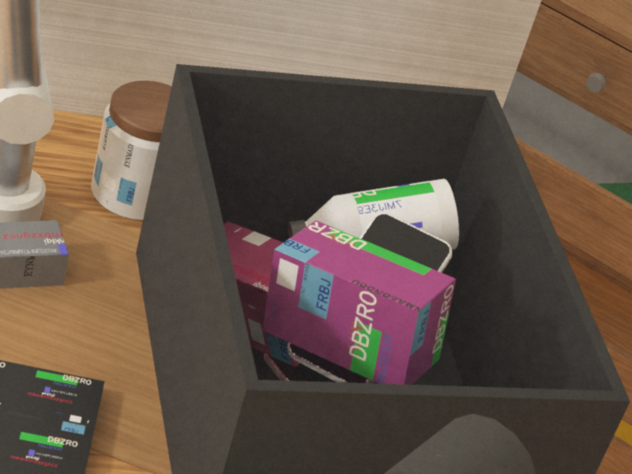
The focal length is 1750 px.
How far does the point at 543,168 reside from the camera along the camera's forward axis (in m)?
2.384

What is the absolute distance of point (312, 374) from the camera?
1573mm

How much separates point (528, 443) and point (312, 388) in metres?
0.189

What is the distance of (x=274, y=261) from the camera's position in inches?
54.33

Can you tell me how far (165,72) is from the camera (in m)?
1.956

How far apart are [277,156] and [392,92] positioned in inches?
4.76

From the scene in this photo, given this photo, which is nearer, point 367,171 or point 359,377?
point 359,377

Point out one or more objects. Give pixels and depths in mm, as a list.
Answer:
- box (358, 304): 1353 mm

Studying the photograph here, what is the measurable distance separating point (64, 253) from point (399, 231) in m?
0.313

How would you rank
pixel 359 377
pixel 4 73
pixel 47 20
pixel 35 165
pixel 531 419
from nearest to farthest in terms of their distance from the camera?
pixel 531 419
pixel 359 377
pixel 4 73
pixel 35 165
pixel 47 20

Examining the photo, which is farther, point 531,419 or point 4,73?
point 4,73

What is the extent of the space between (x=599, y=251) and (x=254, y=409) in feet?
4.010

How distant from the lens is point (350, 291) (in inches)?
53.21

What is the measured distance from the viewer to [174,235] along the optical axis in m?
1.500

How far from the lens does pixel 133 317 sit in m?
1.594

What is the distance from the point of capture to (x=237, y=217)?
1.646 m

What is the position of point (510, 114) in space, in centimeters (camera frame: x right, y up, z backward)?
(29.3, 18.4, -262.6)

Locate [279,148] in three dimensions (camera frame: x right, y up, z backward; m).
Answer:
(-0.034, 0.081, -1.601)
